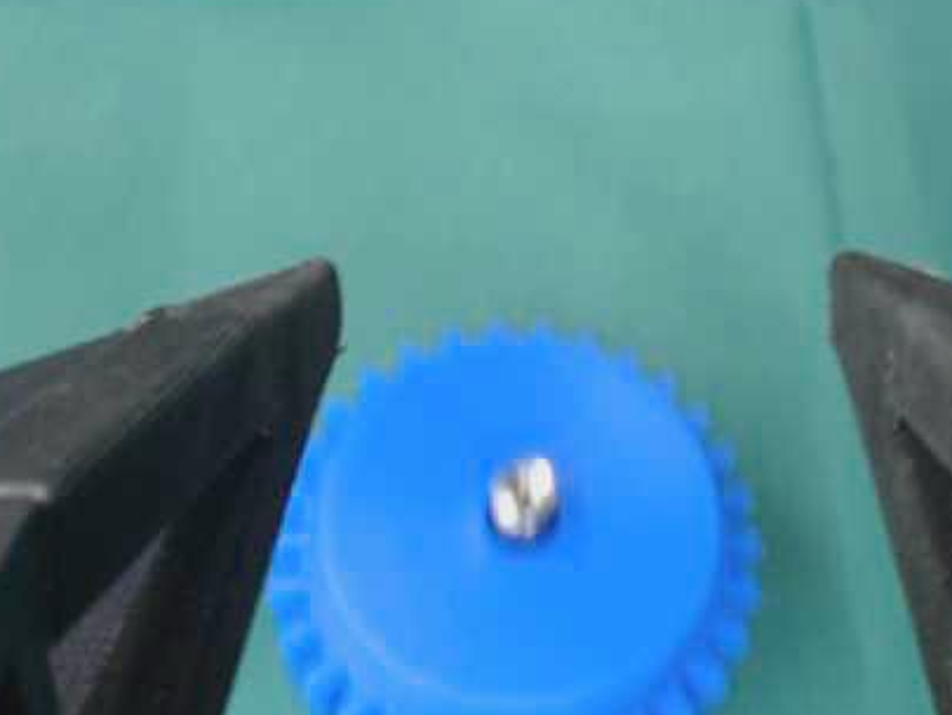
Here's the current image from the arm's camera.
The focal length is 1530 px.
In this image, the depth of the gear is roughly 0.255m.
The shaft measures 0.012m across.
